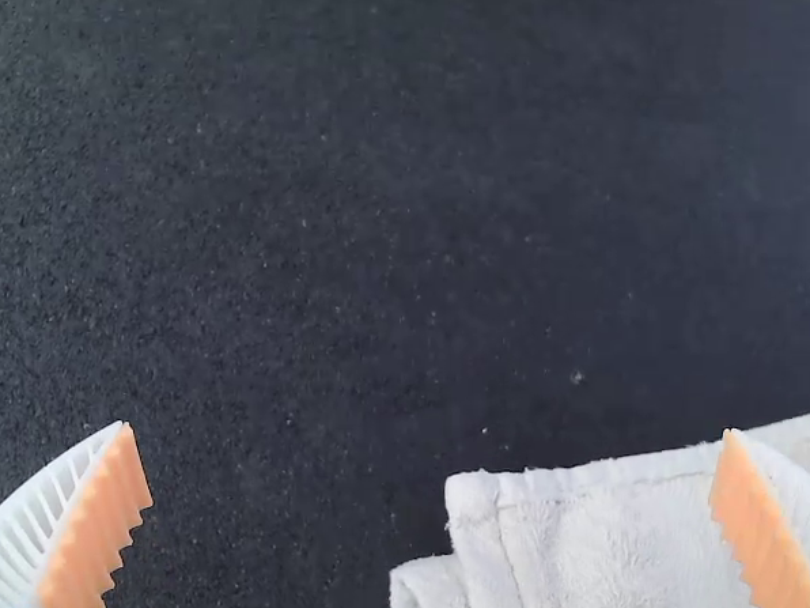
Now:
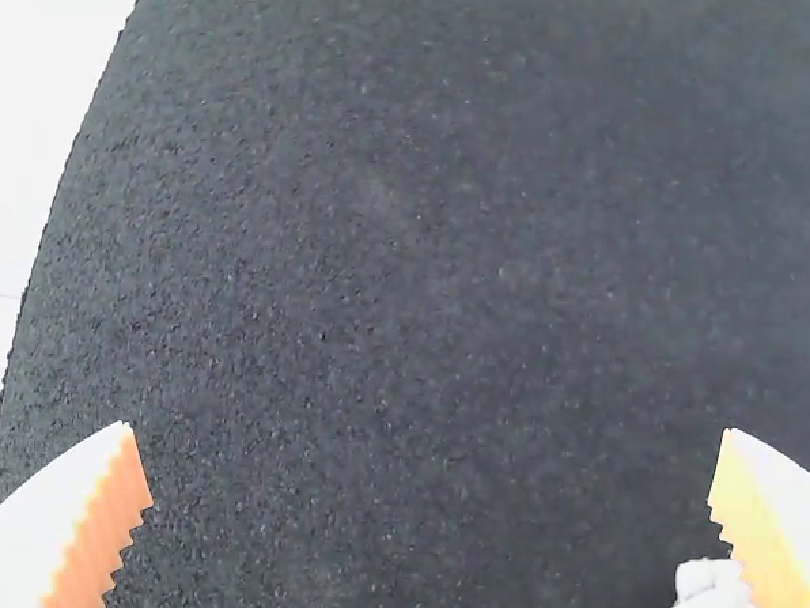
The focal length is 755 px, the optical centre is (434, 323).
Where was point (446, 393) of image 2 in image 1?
[136, 263]
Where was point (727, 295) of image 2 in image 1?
[480, 124]
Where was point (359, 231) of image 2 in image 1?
[61, 108]
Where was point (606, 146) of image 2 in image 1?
out of view
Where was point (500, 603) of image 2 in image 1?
[202, 493]
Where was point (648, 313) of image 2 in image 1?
[373, 151]
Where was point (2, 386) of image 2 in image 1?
out of view
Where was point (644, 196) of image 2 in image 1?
[379, 24]
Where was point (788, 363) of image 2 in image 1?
[564, 199]
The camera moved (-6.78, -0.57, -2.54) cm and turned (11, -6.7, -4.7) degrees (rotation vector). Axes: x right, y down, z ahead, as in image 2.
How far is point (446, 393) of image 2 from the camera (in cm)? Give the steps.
Same point in image 1: (136, 263)
Lens distortion: too large to triangulate
Depth ≈ 24.2 cm
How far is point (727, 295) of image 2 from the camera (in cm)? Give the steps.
Same point in image 1: (480, 124)
Lens distortion: too large to triangulate
Depth ≈ 27.7 cm
